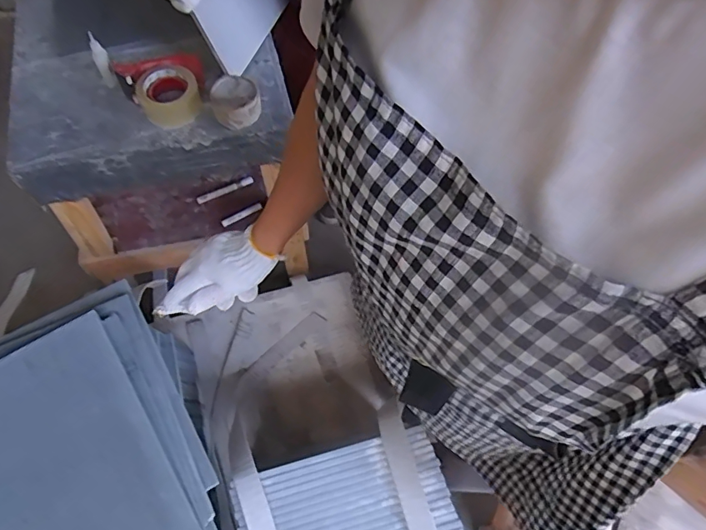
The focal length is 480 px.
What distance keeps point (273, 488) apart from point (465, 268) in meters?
0.580

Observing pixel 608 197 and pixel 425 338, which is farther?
pixel 425 338

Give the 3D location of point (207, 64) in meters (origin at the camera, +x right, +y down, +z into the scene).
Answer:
(-0.262, -0.357, 0.860)

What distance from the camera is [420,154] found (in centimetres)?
21.4

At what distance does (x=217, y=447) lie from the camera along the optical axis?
3.108ft

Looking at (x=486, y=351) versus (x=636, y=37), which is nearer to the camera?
(x=636, y=37)

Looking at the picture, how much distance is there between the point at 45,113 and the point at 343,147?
0.828 metres

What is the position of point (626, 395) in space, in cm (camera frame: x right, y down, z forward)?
(10.5, 5.1, 19.0)

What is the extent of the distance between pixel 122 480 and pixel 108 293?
0.244 meters

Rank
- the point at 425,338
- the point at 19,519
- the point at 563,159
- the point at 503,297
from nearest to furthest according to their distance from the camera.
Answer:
the point at 563,159, the point at 503,297, the point at 425,338, the point at 19,519

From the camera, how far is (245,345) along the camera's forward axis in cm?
107.3

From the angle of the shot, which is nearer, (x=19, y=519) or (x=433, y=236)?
(x=433, y=236)

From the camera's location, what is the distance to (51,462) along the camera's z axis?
49.8 cm

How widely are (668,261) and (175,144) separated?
822 millimetres

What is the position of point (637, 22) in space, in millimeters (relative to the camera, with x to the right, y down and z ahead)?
(87, -75, 159)

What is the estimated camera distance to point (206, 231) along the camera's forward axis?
3.639ft

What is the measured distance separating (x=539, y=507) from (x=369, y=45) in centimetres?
56.4

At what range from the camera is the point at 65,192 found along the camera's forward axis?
824mm

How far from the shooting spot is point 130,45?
0.916m

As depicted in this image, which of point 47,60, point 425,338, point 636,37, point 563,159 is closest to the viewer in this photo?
point 636,37

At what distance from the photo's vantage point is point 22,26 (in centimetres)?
94.3

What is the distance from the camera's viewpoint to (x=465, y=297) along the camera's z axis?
22.2 cm

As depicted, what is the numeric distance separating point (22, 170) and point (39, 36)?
0.326 meters
